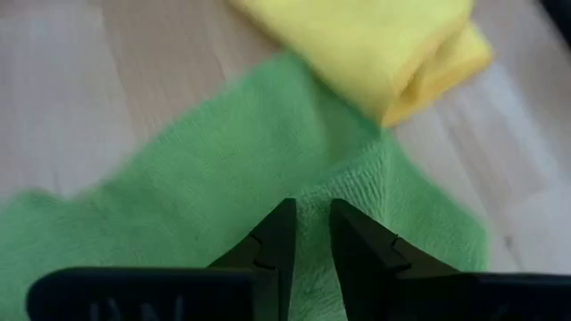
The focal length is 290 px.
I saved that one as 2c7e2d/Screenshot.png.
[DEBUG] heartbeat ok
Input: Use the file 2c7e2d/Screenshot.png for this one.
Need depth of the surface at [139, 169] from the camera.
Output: 13.1 cm
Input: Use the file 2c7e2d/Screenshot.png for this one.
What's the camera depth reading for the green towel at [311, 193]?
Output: 12.1 cm
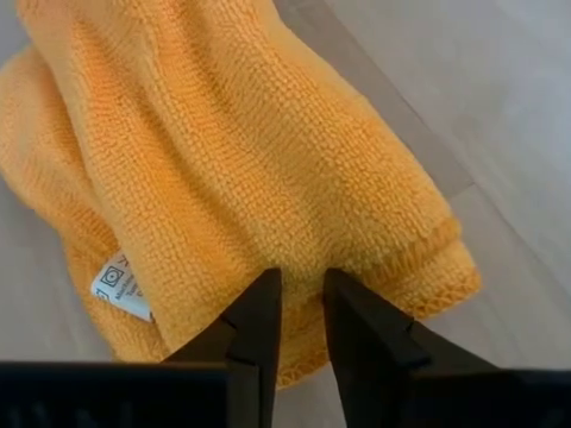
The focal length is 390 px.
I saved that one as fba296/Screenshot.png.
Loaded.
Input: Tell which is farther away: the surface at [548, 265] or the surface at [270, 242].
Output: the surface at [548, 265]
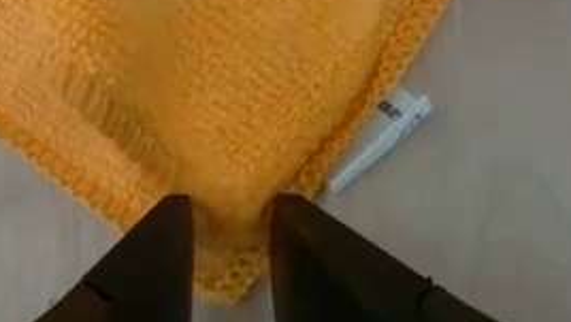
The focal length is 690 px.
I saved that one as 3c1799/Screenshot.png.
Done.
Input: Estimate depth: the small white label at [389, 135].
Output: 12.7 cm
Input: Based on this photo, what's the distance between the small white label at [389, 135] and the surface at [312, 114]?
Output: 1.4 cm
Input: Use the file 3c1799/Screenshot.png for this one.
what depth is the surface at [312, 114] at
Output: 12.3 cm
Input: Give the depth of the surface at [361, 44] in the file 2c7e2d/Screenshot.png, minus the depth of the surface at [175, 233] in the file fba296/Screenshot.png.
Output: 2.6 cm
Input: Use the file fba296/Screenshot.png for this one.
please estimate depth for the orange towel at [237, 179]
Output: 10.8 cm
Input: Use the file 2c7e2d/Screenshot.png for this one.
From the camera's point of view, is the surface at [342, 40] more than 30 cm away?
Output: no
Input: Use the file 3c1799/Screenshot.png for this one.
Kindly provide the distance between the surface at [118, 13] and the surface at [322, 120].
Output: 4.0 cm
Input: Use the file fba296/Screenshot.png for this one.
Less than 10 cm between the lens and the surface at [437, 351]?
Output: yes
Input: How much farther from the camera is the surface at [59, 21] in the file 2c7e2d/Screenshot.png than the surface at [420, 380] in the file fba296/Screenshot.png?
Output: 9.8 cm
